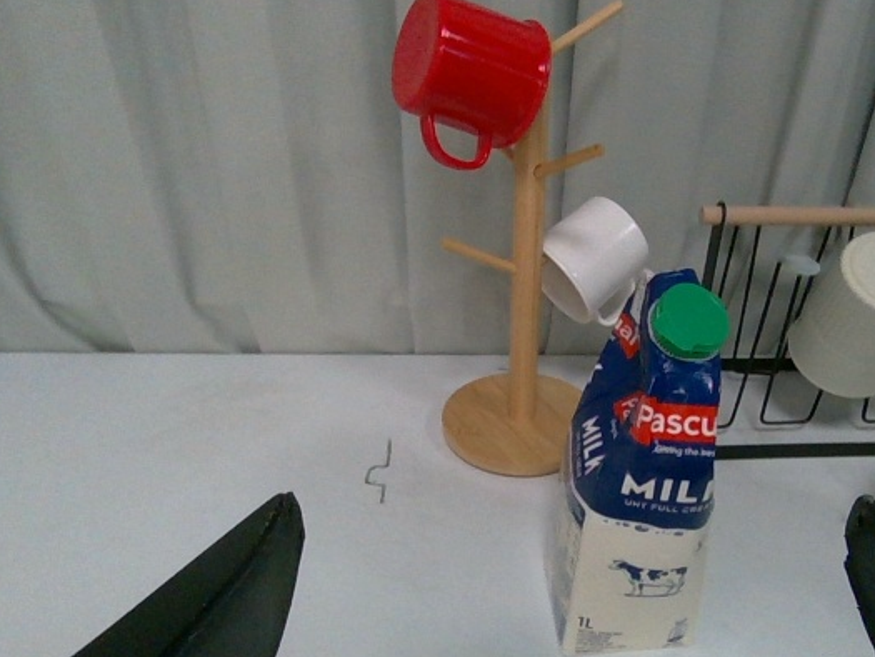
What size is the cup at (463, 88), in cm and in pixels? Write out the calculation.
Actual span ≈ 8.4 cm
Opposite edges: (439, 161), (489, 11)
Span in pixels = √((489 − 439)² + (161 − 11)²) = 158 px
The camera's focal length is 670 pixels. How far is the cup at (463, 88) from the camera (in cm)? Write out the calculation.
Depth = focal length × actual span / span in pixels = 670 × 8.4 / 158 = 35.6 cm
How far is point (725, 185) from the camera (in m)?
0.533
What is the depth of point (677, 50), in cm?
45.7
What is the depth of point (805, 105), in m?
0.487
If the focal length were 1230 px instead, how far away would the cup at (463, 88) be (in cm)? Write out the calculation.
Depth = focal length × actual span / span in pixels = 1230 × 8.4 / 158 = 65.4 cm
